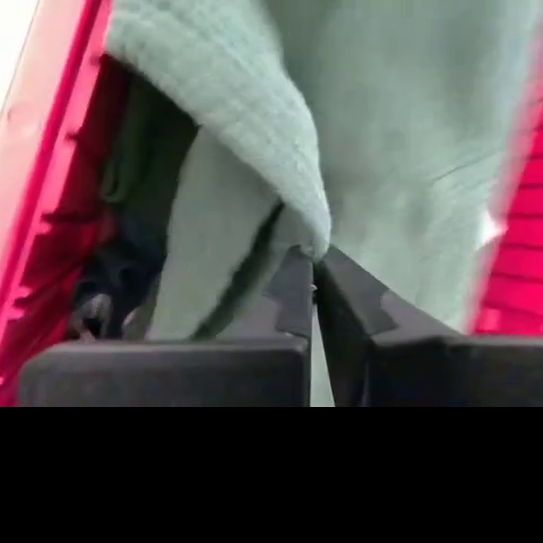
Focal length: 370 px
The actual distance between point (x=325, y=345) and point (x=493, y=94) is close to 192 mm.
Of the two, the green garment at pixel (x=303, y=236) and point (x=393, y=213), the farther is point (x=393, y=213).
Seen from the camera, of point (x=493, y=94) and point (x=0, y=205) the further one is point (x=493, y=94).
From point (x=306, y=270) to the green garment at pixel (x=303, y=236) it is 18 mm.
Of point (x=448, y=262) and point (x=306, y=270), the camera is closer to point (x=306, y=270).
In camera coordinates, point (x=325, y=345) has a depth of 88 mm.
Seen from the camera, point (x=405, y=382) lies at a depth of 47 mm.
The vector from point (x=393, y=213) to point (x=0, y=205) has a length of 185 mm.
